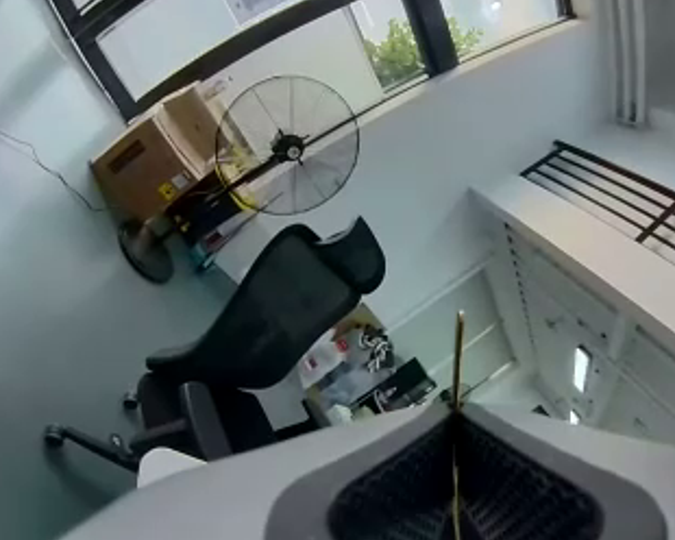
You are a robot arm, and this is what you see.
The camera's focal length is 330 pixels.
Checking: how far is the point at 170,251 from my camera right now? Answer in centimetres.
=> I'd say 226.3 cm.
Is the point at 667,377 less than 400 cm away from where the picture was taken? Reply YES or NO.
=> YES
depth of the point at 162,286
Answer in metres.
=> I'd estimate 1.950 m.
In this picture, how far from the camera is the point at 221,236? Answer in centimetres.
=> Close to 265.0 cm.
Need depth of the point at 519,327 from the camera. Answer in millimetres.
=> Depth: 4773 mm.
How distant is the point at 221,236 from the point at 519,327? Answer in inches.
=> Best guess: 178.9 in.
